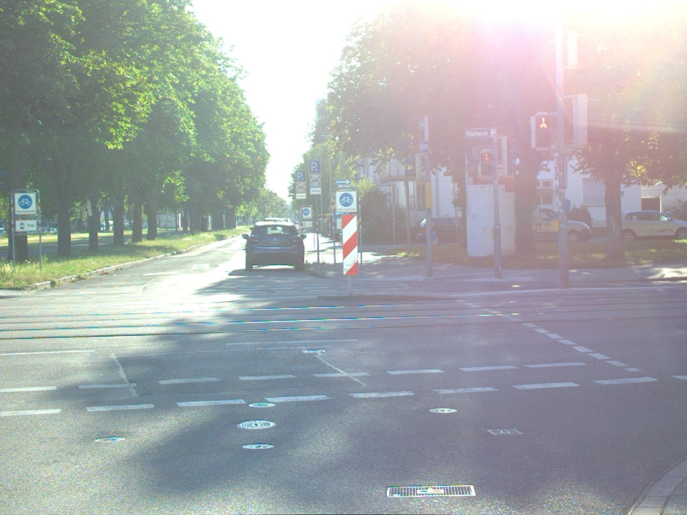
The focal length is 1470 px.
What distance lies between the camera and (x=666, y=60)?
103ft

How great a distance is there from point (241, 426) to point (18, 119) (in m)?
32.2

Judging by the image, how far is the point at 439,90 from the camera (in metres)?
43.7

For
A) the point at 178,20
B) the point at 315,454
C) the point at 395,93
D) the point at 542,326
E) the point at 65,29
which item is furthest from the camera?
the point at 178,20

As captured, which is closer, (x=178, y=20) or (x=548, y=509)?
(x=548, y=509)

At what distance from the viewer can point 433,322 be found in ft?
61.7

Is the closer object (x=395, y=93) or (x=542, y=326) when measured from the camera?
(x=542, y=326)

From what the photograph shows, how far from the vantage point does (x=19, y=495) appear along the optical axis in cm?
826

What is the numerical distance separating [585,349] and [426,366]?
193 centimetres

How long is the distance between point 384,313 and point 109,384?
794cm

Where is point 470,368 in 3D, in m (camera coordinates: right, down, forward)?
(1.21, 1.05, 14.03)

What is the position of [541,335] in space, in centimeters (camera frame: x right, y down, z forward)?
(225, 89, 1672)

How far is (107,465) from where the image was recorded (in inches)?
363

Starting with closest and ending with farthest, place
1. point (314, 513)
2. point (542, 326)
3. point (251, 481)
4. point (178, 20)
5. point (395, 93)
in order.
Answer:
1. point (314, 513)
2. point (251, 481)
3. point (542, 326)
4. point (395, 93)
5. point (178, 20)

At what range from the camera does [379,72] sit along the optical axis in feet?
180

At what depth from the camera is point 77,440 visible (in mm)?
10285

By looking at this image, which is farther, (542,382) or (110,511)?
(542,382)

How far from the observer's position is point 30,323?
20.8 meters

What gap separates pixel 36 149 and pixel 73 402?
3933 cm

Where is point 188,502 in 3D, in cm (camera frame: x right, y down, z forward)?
(-84, 132, 799)

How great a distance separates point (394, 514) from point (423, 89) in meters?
38.8

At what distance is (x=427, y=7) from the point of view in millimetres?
46596

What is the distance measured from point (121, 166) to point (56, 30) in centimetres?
3002
